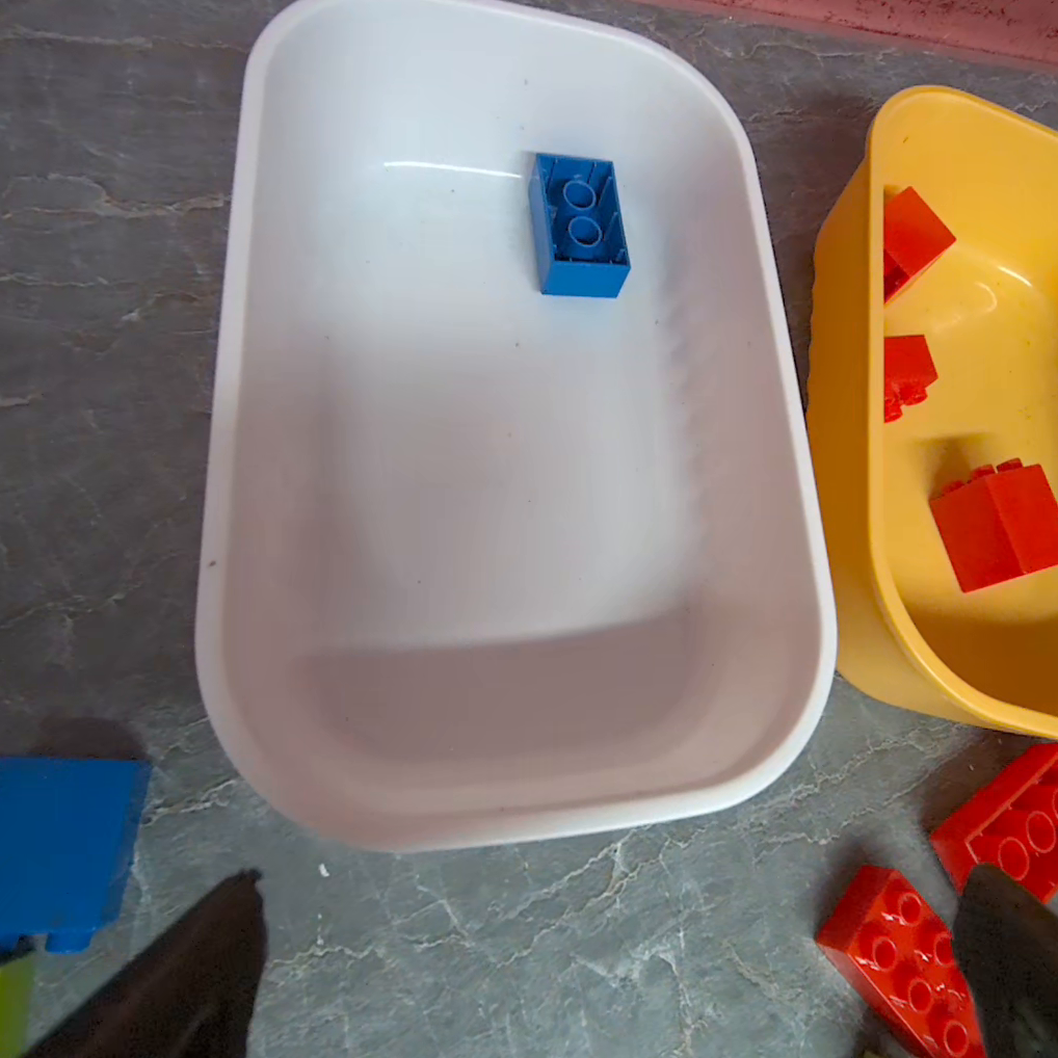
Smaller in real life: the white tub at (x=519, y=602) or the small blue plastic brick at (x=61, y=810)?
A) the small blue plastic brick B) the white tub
A) the small blue plastic brick
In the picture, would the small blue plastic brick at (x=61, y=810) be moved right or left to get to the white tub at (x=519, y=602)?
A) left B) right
B) right
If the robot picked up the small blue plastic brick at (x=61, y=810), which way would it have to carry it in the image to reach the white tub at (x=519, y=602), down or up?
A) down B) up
B) up
